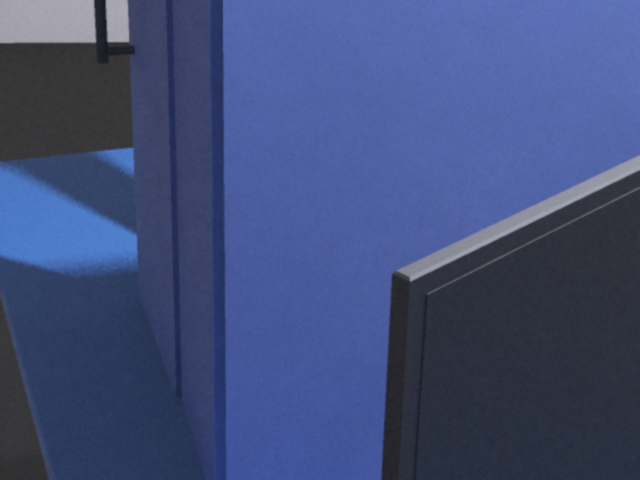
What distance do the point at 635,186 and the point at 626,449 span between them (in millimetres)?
137

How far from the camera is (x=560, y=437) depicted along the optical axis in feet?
1.91

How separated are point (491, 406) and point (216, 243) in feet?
1.80

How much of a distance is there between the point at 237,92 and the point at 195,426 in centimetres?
35.9

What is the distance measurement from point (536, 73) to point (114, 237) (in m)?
0.69

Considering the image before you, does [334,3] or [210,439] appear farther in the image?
[210,439]

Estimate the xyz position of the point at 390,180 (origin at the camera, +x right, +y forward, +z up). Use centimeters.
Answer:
(5.3, 107.1, 4.5)

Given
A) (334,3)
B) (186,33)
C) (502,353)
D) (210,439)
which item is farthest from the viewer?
(210,439)

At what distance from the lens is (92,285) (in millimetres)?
1509

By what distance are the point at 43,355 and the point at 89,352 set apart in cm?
4.4

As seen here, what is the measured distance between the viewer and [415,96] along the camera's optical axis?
104.5 cm

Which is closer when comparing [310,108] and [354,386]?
[310,108]

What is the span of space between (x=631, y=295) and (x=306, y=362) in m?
0.56

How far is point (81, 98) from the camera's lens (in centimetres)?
425.4

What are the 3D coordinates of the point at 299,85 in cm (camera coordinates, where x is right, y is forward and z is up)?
(-1.5, 101.8, 11.1)

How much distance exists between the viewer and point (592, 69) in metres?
1.07

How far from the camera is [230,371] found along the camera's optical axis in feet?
3.65

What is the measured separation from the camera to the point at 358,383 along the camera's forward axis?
1.15 meters

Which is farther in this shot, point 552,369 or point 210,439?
point 210,439

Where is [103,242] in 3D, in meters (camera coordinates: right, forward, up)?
(-0.244, 1.599, -0.003)

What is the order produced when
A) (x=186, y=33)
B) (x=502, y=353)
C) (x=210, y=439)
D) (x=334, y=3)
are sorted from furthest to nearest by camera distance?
(x=210, y=439) > (x=186, y=33) > (x=334, y=3) > (x=502, y=353)

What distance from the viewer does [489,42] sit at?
3.415 ft

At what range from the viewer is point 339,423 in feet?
3.81
